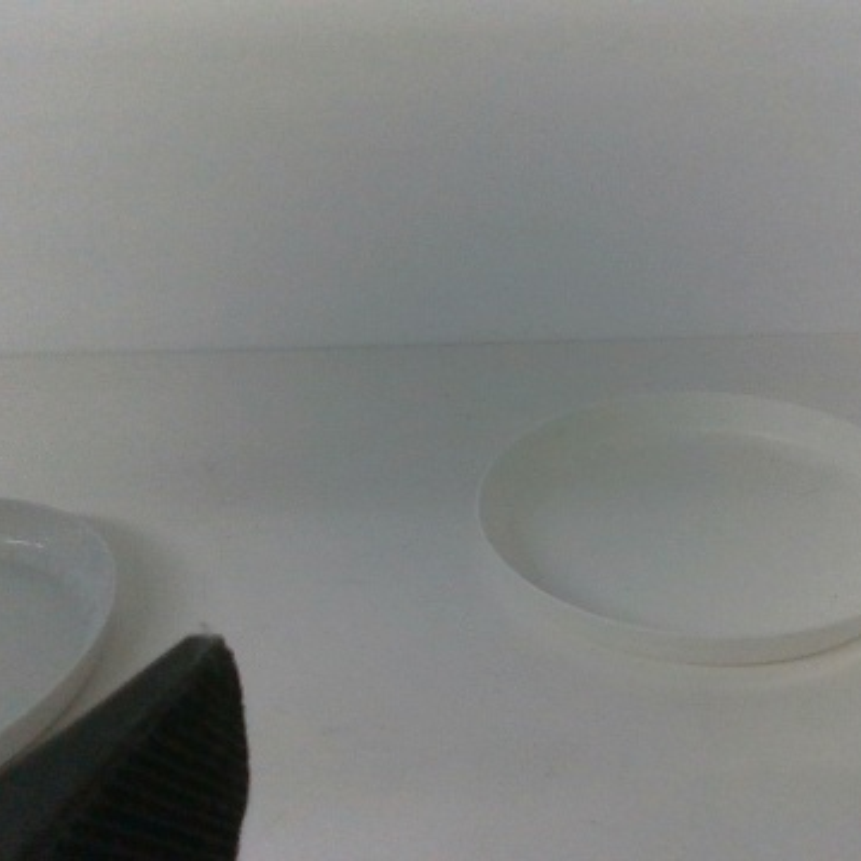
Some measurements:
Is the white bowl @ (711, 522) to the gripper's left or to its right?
Right.
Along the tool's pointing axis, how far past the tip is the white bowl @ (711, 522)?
Around 32.0 centimetres.
